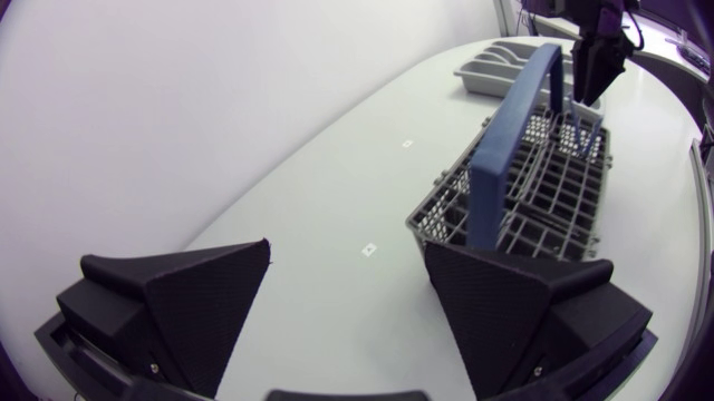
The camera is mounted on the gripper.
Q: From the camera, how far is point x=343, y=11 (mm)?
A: 578 mm.
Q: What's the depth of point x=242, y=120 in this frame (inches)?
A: 21.3 in.
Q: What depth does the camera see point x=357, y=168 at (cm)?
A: 48.2 cm.
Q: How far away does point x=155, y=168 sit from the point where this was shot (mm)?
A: 445 mm.
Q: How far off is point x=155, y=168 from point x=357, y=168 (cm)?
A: 44.6 cm.
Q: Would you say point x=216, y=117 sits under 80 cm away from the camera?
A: Yes.
